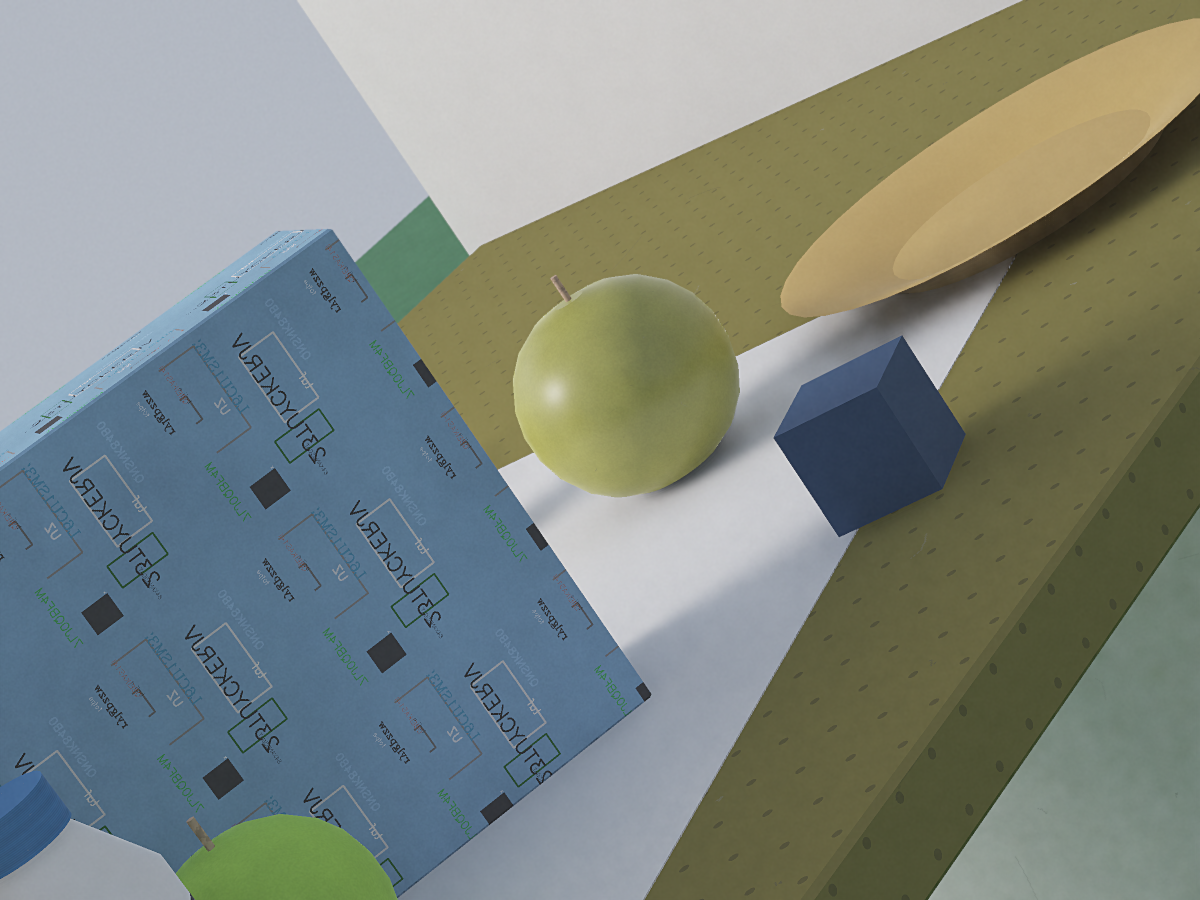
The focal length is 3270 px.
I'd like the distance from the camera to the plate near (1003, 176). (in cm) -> 126.8 cm.
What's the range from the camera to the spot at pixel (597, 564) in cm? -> 114.9 cm.
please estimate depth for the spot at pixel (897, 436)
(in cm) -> 99.8 cm.
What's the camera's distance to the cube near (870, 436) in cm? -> 100.1 cm.
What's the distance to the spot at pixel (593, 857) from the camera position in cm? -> 90.4 cm.
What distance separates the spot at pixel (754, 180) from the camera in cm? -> 155.3 cm.
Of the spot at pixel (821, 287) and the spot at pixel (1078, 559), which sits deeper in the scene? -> The spot at pixel (821, 287).
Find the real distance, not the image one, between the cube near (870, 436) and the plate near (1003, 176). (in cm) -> 29.5 cm.
